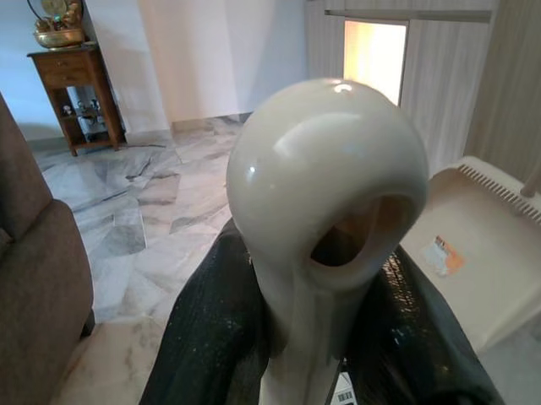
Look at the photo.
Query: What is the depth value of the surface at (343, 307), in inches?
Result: Roughly 2.4 in.
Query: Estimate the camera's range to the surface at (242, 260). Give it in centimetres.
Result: I'd say 6.7 cm.
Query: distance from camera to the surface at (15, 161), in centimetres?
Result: It's roughly 80.6 cm from the lens.
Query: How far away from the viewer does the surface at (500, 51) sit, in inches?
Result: Somewhere near 33.5 in.
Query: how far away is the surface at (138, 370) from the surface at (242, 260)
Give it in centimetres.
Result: That's roughly 109.8 cm.
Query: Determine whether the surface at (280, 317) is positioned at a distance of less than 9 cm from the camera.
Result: Yes.
